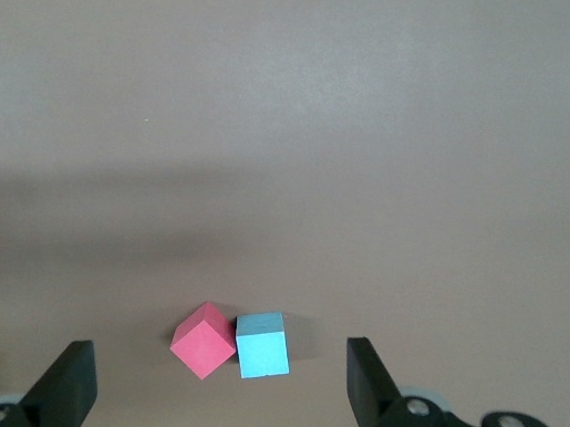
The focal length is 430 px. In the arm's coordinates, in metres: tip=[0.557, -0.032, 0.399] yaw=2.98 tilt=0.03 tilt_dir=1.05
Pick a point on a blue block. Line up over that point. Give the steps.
Blue block: at (261, 342)
Going straight down, the gripper lands at: (242, 189)
Gap right in the image ≈ 0.021 m
Gap up in the image ≈ -0.188 m
Image right, in the arm's axes = (cos(yaw), sin(yaw)) = (cos(2.98), sin(2.98)) = (-0.987, 0.161)
Image up, in the arm's axes = (-sin(yaw), cos(yaw)) = (-0.161, -0.987)
Move = gap right · image right + gap up · image up = 0.021 · (-0.987, 0.161) + (-0.188) · (-0.161, -0.987) = (0.010, 0.189) m
Target = tip + move = (0.557, -0.032) + (0.010, 0.189) = (0.567, 0.157) m
Distance to move = √(0.010² + 0.189²) = 0.189 m
Already lined up (within 0.02 m)? 0.189 ≥ 0.02, so no
